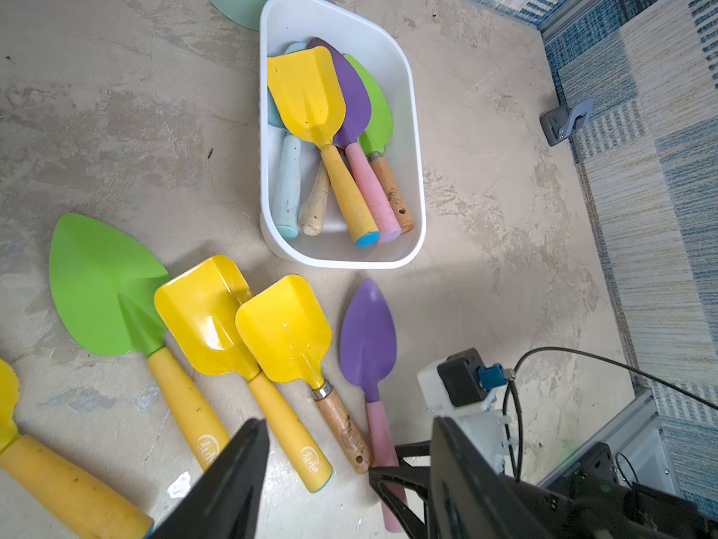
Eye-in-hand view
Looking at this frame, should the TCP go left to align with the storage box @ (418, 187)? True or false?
false

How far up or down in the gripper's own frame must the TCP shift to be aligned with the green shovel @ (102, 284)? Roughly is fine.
The up/down offset of the green shovel @ (102, 284) from the tool axis, in the gripper's frame, is 2 centimeters down.

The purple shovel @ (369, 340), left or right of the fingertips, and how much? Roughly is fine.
2 centimeters right to line up with the purple shovel @ (369, 340).

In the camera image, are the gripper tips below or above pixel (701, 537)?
In the camera image, the gripper tips are above pixel (701, 537).

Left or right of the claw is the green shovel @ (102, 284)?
Left, no doubt.

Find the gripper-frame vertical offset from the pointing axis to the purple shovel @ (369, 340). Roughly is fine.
The up/down offset of the purple shovel @ (369, 340) from the tool axis, in the tool frame, is 13 centimeters down.

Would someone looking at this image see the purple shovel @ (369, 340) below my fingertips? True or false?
False.

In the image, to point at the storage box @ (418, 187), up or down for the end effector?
Up in the wrist-cam view.

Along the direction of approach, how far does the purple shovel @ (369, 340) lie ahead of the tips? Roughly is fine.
Approx. 19 centimeters.

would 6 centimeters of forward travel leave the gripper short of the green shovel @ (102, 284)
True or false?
true

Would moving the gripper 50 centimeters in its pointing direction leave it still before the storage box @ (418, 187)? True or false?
false

